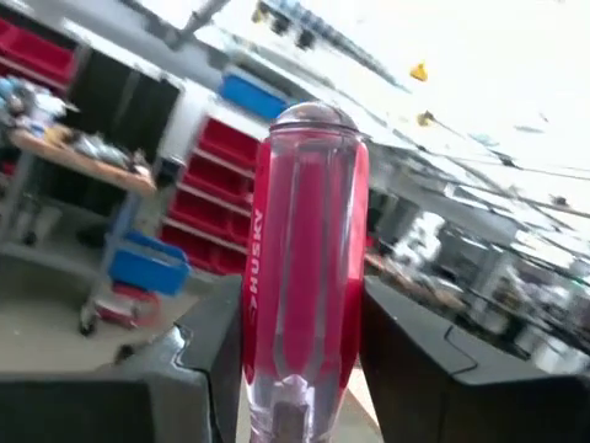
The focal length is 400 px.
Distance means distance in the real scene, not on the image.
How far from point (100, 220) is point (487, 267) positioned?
5423mm

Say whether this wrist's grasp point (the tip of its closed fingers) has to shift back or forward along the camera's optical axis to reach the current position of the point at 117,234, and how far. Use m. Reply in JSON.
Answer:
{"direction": "forward", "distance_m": 2.102}

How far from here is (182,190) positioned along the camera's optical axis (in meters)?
3.274

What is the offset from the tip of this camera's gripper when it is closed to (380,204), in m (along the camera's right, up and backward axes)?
(1.042, 0.224, -4.921)

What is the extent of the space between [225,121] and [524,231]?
472.1 centimetres

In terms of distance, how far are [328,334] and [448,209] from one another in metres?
6.292

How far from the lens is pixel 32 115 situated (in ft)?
6.303

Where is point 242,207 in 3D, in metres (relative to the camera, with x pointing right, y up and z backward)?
(-0.463, 0.123, -3.431)

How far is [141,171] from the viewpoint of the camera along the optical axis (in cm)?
231.1

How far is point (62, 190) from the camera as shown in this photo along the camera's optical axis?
2.975 metres

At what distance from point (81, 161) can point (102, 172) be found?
4.54 inches

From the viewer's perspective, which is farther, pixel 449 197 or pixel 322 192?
pixel 449 197

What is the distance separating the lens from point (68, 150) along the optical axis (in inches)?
77.97

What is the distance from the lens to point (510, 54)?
3451 mm

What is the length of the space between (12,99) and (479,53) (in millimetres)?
3580

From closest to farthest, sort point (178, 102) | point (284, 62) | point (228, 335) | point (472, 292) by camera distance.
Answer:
point (228, 335)
point (178, 102)
point (284, 62)
point (472, 292)

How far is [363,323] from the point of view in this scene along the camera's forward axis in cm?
9.5

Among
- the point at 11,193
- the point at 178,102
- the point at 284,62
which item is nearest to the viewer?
the point at 11,193

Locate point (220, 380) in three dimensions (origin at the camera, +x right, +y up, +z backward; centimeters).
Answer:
(-1.4, -2.9, -7.2)

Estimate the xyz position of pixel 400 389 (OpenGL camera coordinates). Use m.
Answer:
(0.020, -0.032, -0.077)

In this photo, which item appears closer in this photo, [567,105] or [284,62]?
[567,105]

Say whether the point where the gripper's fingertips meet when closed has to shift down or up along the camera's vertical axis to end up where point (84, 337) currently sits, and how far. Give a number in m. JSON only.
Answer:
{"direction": "down", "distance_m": 0.651}

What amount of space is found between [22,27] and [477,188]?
571.1 cm

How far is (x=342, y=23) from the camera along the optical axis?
364.4 centimetres

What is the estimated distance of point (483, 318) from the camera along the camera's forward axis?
6.067 metres

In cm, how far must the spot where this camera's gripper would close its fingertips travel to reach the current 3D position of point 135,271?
247.5

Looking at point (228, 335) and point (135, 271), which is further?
point (135, 271)
